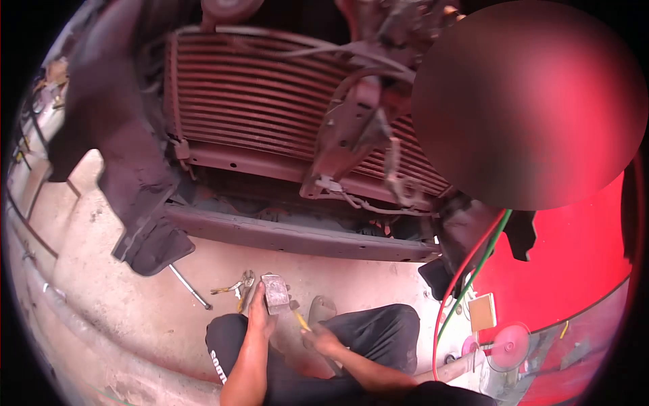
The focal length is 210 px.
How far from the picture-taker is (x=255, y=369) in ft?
1.121

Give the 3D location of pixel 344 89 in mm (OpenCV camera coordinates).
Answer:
(27, -145, 214)

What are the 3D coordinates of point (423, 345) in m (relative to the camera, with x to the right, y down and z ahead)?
(0.612, 0.801, 0.935)

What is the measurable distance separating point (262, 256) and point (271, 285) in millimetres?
524

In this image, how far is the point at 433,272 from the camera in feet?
1.951

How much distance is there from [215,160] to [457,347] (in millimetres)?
1671

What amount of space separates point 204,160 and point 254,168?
10.9 centimetres

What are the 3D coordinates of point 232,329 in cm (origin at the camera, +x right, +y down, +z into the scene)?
(-21.6, 28.7, 40.9)

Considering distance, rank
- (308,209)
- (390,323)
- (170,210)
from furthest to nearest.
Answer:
1. (308,209)
2. (390,323)
3. (170,210)

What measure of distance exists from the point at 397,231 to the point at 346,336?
0.403 meters

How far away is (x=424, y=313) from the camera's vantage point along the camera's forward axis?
1.050 m

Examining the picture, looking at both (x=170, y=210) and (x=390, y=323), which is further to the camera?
(x=390, y=323)

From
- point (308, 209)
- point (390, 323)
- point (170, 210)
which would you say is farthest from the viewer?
point (308, 209)

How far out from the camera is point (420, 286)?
3.802ft

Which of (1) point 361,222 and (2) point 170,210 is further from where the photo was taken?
(1) point 361,222

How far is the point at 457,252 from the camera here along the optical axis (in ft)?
1.602

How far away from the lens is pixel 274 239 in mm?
456

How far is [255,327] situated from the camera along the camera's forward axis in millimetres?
403

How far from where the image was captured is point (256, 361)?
359 millimetres

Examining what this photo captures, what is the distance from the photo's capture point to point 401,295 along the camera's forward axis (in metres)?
1.097

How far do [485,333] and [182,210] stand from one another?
1.951m

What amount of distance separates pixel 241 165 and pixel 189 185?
0.784 feet
